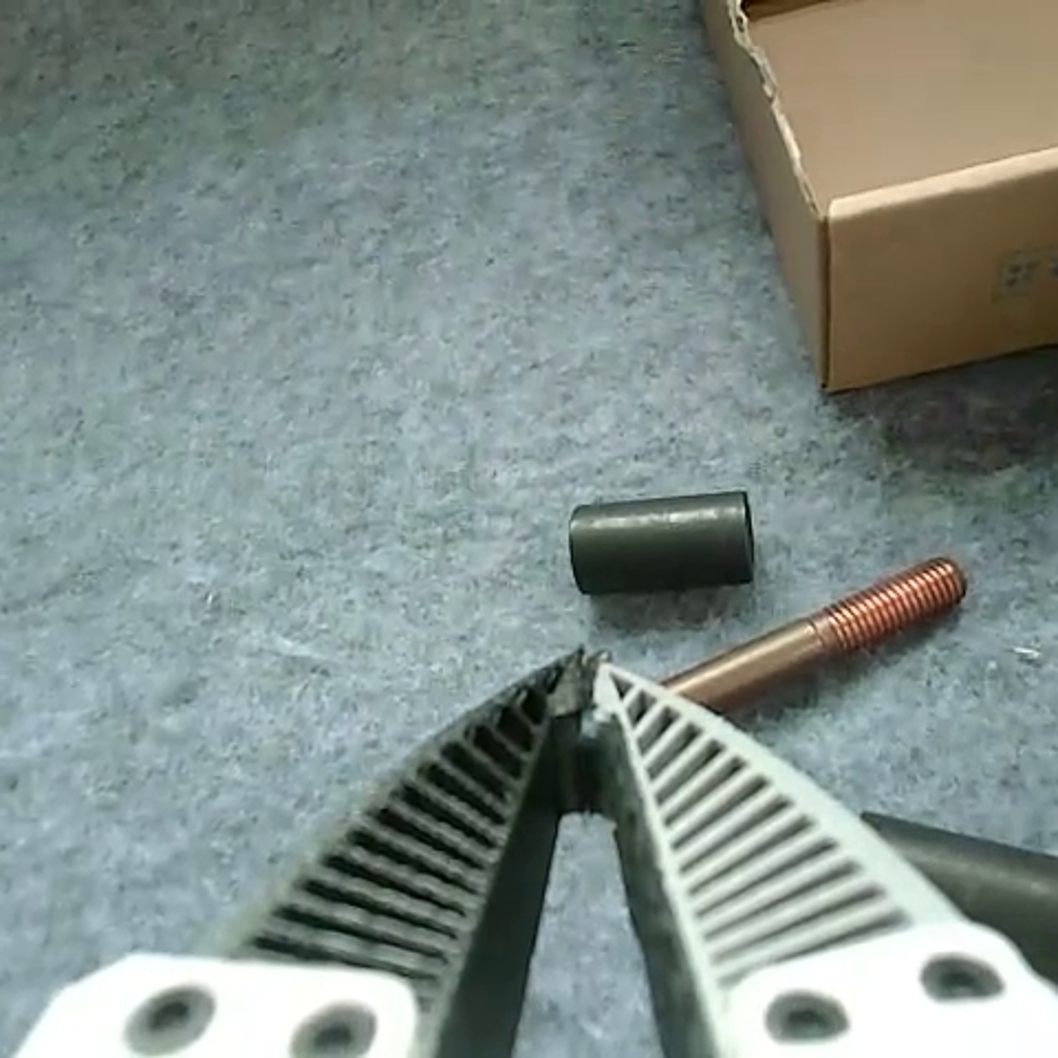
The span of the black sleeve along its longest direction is 3 cm.
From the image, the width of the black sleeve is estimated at 2 cm.
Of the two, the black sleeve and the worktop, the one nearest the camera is the black sleeve.
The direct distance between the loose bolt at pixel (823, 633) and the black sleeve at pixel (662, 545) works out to 3 cm.
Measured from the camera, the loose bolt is 18 cm away.
